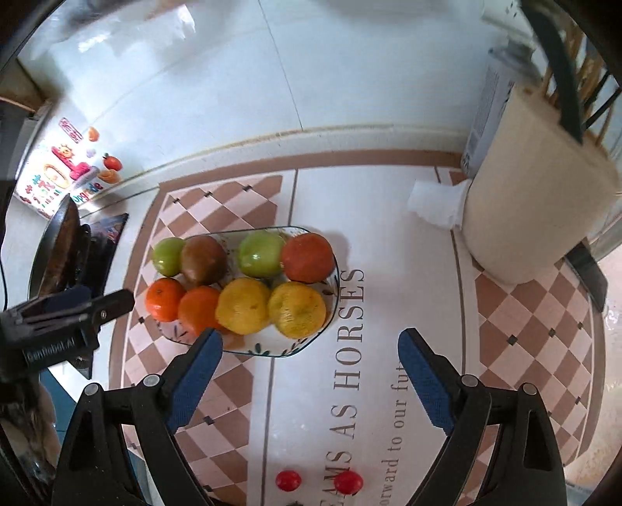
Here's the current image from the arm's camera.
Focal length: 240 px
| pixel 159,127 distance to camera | 31.9 cm |
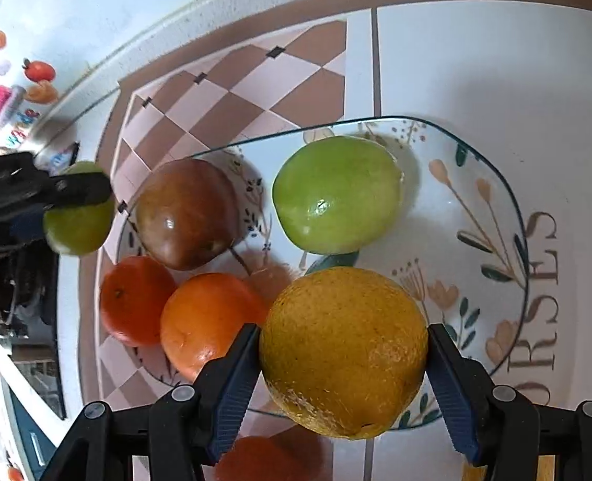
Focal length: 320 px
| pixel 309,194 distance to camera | 13.6 cm |
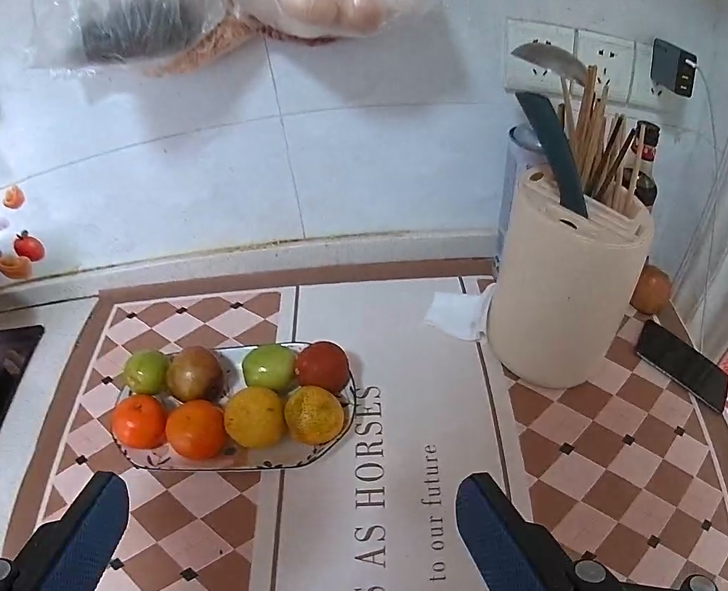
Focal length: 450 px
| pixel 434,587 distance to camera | 33.4 cm |
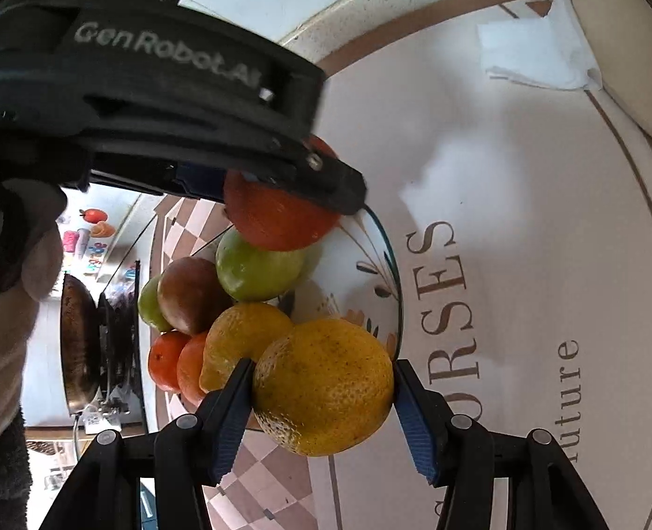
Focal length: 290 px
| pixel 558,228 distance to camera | 11.0 cm |
